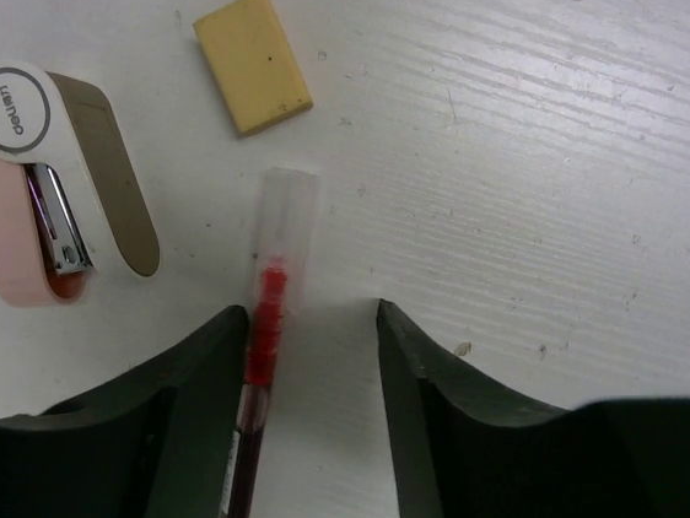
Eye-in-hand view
What depth would a depth sensor at the camera report for the red pen @ (263, 360)? -> 153mm.
Compared with the surface at (476, 400), is the surface at (291, 437) farther from the camera? -> Yes.
Quick check: how far is the red pen @ (263, 360) from the surface at (599, 317)? -> 104mm.
Can you estimate how far the surface at (257, 19) is from the surface at (476, 400)? -> 108mm.
Could you check which is nearer to the camera, the surface at (257, 19) or the surface at (599, 317)? -> The surface at (257, 19).
Quick one: depth of the surface at (96, 92)? -> 135mm.
Please give distance of the surface at (46, 325) from the surface at (96, 92). -> 78mm.
